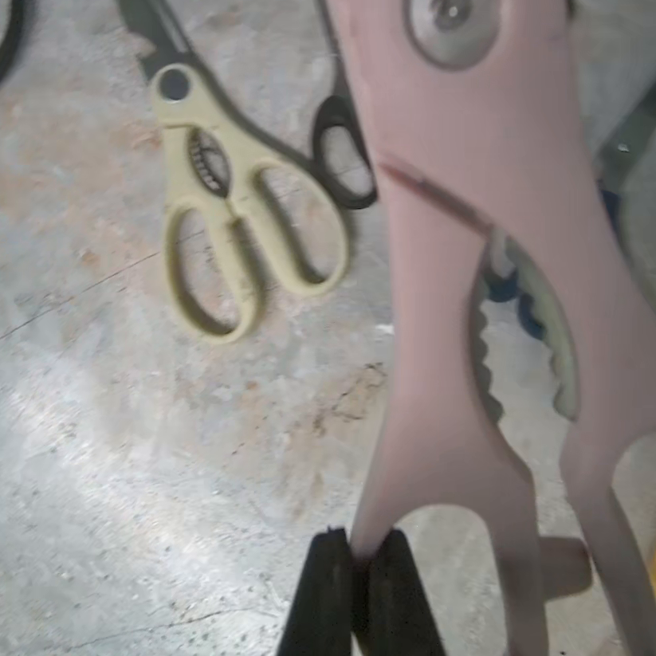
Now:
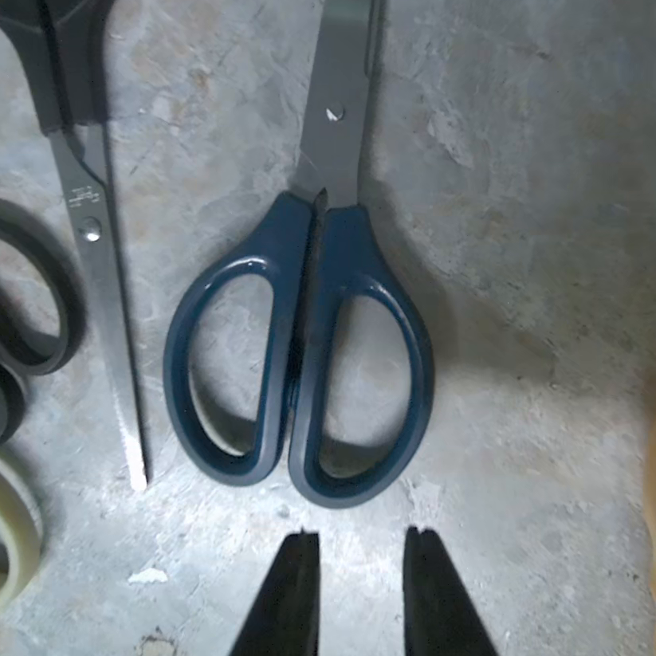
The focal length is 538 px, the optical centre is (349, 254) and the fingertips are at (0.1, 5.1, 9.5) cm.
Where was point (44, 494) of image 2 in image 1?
[354, 251]
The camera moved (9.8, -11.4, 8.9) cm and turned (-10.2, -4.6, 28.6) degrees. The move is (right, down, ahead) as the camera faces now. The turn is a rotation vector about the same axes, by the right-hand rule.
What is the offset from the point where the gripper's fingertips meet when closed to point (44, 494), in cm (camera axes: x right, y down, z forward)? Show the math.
Match in image 1: (354, 251)
Lens distortion: small
Without the rotation = (354, 251) rotated by (10.2, 4.6, -28.6) degrees = (370, 145)
Shift in y = 145 − 494 = -349 px
Pixels from centre = 145 − 254 = -109 px
Depth = (focal length × move down − pixels from centre × move ahead) ÷ shift = (538 × (-11.4) − (-109) × 8.9) ÷ (-349) = (-6133.2 − (-970.1)) ÷ (-349) = -5163.1 ÷ (-349) = 14.8 cm
Right of the camera ≈ -8.5 cm
Down from the camera ≈ 6.2 cm
Offset = (right, down, depth) − fingertips = (-8.5, 6.2, 14.8) − (0.1, 5.1, 9.5) = (-8.6, 1.1, 5.3) cm
Would the fingertips close on that exact spot? no
